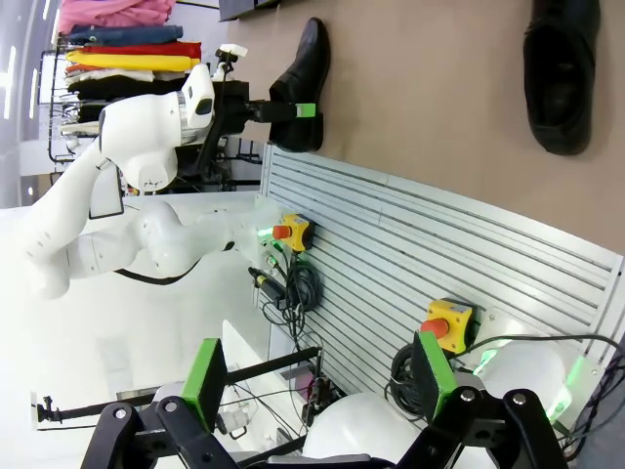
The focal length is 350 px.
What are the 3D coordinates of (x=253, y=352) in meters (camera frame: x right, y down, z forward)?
(-0.193, 0.366, 1.134)

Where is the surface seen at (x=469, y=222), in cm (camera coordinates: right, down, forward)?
(27.6, -3.5, 58.0)

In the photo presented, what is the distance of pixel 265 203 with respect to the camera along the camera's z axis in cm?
107.8

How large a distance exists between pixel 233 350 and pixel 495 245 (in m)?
1.000

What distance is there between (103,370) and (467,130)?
6.313 ft

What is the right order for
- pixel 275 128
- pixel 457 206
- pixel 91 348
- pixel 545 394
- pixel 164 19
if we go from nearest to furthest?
pixel 545 394
pixel 457 206
pixel 275 128
pixel 91 348
pixel 164 19

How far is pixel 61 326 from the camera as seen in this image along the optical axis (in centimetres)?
136.5

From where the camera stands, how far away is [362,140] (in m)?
0.581

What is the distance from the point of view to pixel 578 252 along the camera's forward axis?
42.3 cm

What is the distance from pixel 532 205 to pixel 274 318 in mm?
926

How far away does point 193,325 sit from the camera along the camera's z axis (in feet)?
6.128

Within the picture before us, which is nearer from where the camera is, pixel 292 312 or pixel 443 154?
pixel 443 154

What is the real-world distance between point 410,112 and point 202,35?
3415 mm

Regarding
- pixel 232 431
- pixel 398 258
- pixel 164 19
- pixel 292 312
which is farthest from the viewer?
pixel 164 19

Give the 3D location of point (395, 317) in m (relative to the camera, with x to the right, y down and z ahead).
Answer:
(0.183, 0.163, 0.745)

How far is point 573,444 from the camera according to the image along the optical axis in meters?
0.409

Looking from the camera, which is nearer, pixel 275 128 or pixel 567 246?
pixel 567 246

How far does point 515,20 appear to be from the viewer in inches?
13.00

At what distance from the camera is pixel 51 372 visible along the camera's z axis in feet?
4.386

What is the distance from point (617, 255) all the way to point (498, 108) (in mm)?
277

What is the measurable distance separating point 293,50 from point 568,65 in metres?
0.581

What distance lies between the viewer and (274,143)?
2.192ft

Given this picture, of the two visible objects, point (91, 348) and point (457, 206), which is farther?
point (91, 348)
